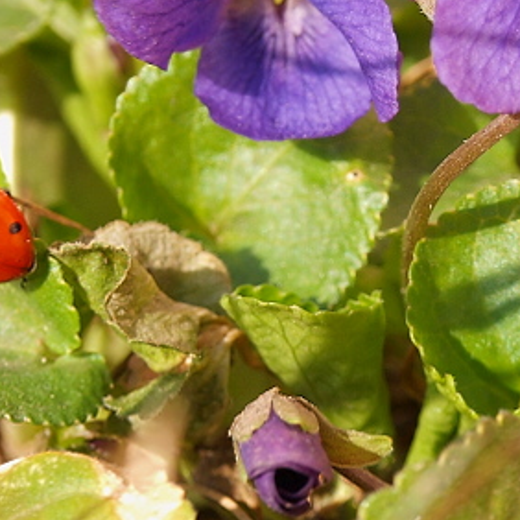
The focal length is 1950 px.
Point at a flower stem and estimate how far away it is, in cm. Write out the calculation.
Location: (447, 179)
Edges: (402, 288), (500, 115)
Size in pixels = sqrt((500 - 402)^2 + (288 - 115)^2) = 199 px
True size: about 1.1 cm
Distance = focal length * true size / size in pixels = 1950 * 1.1 / 199 = 10.8 cm
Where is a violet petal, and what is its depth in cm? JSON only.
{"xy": [515, 17], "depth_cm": 9.5}
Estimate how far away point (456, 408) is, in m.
0.111
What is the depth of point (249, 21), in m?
0.120
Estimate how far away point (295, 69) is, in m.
0.116
